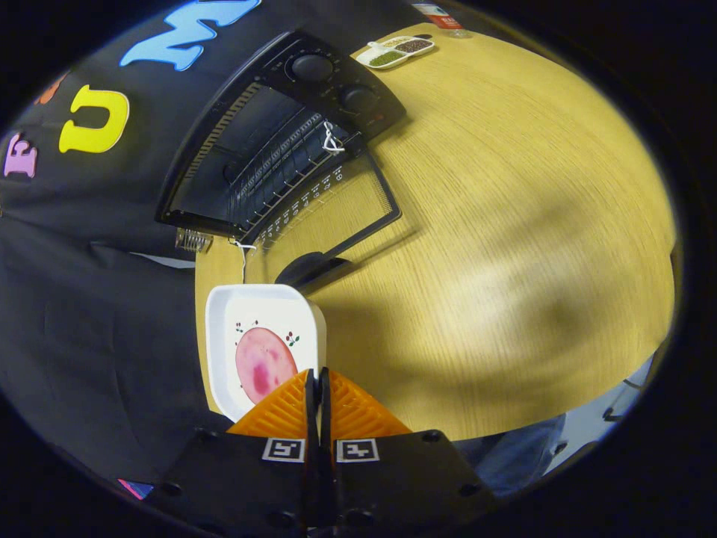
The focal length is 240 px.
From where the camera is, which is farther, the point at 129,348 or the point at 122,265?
the point at 122,265

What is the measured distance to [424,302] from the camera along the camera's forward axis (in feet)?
0.69

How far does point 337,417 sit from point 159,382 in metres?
0.89

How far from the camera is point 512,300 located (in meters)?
0.16

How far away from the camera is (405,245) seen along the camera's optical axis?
22.8 cm

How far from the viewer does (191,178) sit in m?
0.24

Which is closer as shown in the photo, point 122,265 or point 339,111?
point 339,111

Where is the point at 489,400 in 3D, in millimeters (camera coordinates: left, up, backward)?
(-117, -124, -156)

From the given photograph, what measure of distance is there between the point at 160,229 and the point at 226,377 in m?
0.92

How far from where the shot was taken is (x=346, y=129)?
0.23 metres

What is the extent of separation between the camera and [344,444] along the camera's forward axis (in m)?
0.06

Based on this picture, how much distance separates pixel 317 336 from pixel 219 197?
34.9 cm

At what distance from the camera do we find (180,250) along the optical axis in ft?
2.88

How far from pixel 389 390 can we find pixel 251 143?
525mm

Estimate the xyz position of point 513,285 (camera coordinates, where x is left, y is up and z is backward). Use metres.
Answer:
(-0.123, -0.013, -0.164)

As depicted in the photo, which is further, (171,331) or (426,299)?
(171,331)

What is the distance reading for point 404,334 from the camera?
0.22 metres

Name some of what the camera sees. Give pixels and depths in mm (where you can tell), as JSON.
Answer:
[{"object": "wire rack", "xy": [281, 168]}, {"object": "white square plate", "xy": [228, 314]}, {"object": "toaster oven", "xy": [281, 134], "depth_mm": 336}, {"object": "wooden table", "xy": [512, 261], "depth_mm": 166}, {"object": "black cloth wall", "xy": [87, 321]}, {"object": "blue sleeve", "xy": [523, 448]}]
